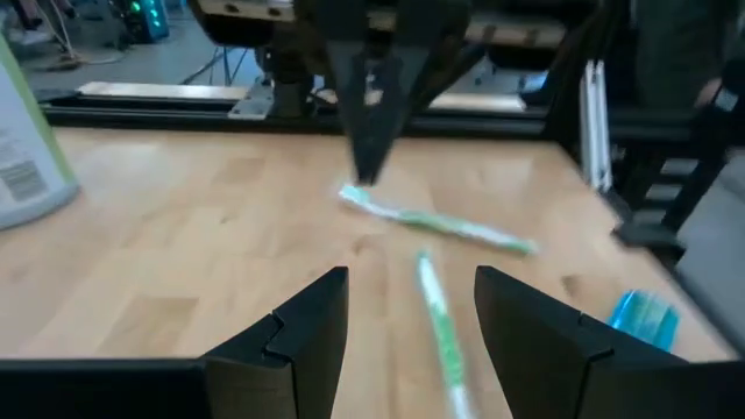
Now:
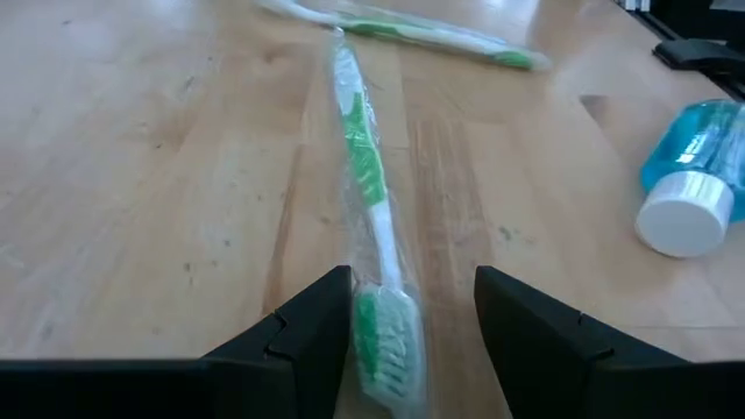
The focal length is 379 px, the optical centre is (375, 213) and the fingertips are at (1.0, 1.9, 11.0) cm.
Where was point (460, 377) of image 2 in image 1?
out of view
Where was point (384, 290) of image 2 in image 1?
out of view
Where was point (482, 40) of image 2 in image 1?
[493, 233]
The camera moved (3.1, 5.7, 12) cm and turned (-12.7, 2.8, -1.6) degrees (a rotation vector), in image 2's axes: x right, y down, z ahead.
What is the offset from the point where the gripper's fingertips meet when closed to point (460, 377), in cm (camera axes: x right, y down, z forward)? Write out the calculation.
Same point in image 1: out of view, so can't triangulate
Depth ≈ 9.4 cm
Right of the camera = (x − centre x) × depth / focal length = (460 − 375) × 9.4 / 379 = 2.1 cm
Down from the camera = (y − centre y) × depth / focal length = (377 − 213) × 9.4 / 379 = 4.1 cm
From the fingertips = (right, down, depth) − fingertips = (2.1, 4.1, 9.4) − (1.0, 1.9, 11.0) = (1.1, 2.2, -1.6) cm
If I closed now, would that point be between the fingertips? maybe
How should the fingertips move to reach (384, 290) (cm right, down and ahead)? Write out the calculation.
Same point in image 1: out of view, so can't triangulate
Depth ≈ 9.7 cm
Right of the camera = (x − centre x) × depth / focal length = (384 − 375) × 9.7 / 379 = 0.2 cm
Down from the camera = (y − centre y) × depth / focal length = (290 − 213) × 9.7 / 379 = 2.0 cm
From the fingertips = (right, down, depth) − fingertips = (0.2, 2.0, 9.7) − (1.0, 1.9, 11.0) = (-0.8, 0.1, -1.3) cm
If I closed now, would that point be between the fingertips? yes
